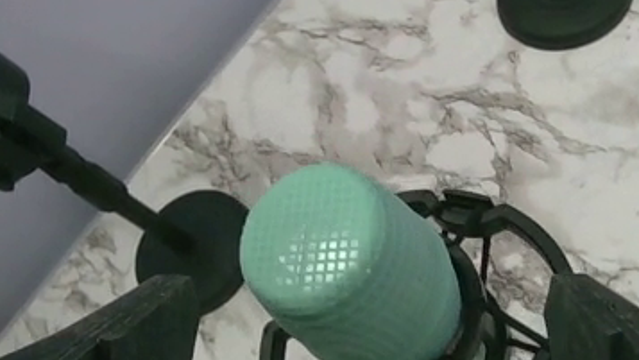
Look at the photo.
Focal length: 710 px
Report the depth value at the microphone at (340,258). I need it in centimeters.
14.9

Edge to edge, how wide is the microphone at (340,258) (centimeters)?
3.9

